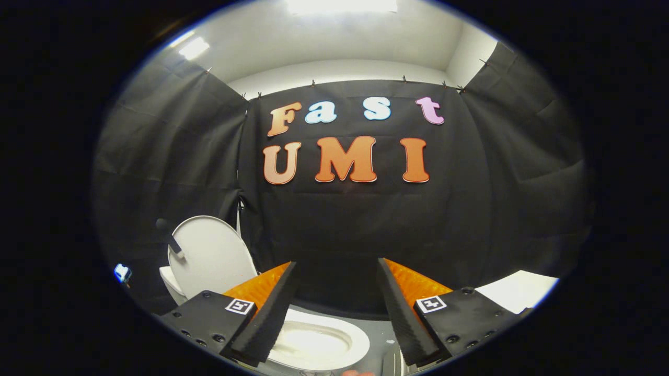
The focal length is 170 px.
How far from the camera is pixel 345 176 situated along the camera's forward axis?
1100 millimetres

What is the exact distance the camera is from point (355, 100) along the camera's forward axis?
117.8 cm

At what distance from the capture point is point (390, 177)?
1.046m

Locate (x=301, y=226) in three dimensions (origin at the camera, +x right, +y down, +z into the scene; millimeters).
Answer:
(-271, 258, 1175)

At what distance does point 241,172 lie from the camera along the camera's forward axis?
133.5 cm

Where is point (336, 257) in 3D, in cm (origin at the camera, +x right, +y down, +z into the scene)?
(-1.9, 49.2, 110.3)

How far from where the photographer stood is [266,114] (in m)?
1.370

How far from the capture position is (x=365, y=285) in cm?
104.4

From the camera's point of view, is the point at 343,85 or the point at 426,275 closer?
the point at 426,275

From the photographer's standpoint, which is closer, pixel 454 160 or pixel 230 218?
pixel 454 160

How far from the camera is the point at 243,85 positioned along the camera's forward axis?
1498mm

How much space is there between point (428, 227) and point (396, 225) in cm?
21.2

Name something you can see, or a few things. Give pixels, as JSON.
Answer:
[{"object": "toilet bowl", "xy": [319, 342]}, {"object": "toilet lid", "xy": [211, 256]}]

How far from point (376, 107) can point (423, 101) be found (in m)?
0.403

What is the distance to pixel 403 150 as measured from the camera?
1.042m

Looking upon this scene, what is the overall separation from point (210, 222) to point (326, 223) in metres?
0.748

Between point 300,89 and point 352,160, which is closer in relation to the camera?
point 352,160

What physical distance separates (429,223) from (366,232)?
0.410 metres
